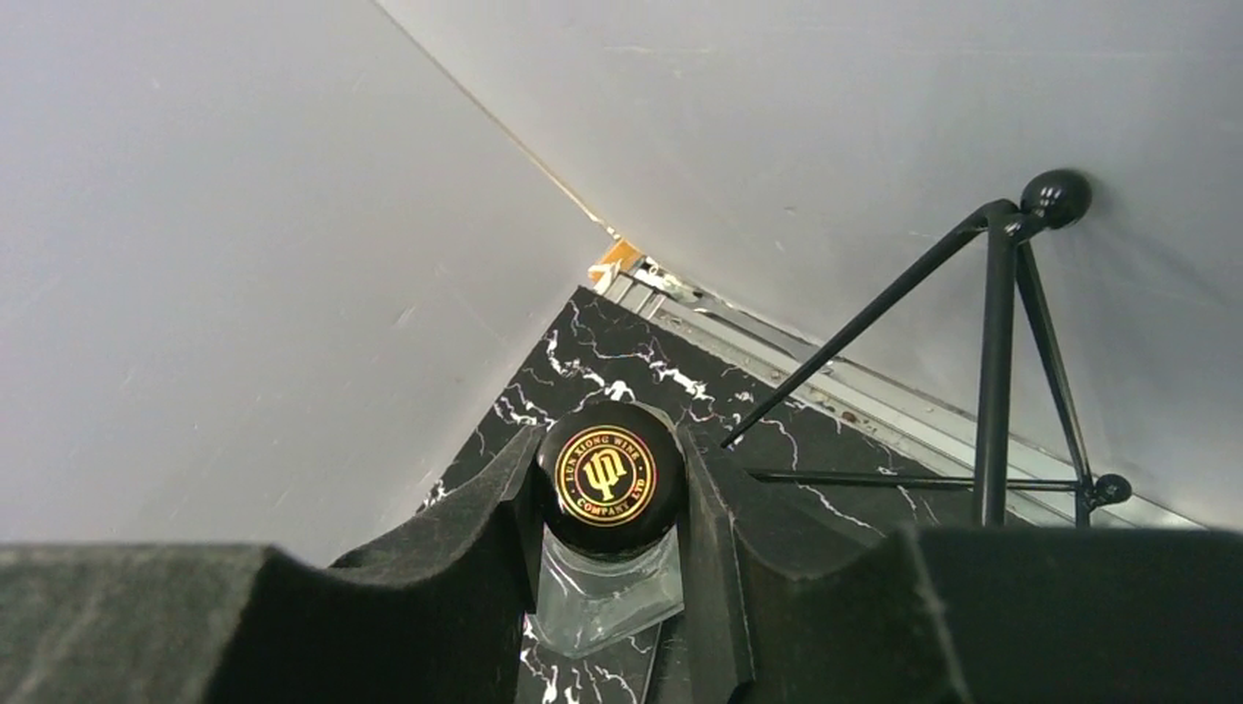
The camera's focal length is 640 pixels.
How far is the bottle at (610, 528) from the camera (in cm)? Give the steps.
Real span ≈ 2.4 cm
Opposite edges: (547, 527), (674, 531)
Span in the image = sqrt((674 - 547)^2 + (531 - 527)^2) = 127 px
Distance = focal length * real span / span in the image = 640 * 2.4 / 127 = 12.1 cm
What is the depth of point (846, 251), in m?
0.24
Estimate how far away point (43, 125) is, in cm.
34.3
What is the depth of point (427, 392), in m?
0.54
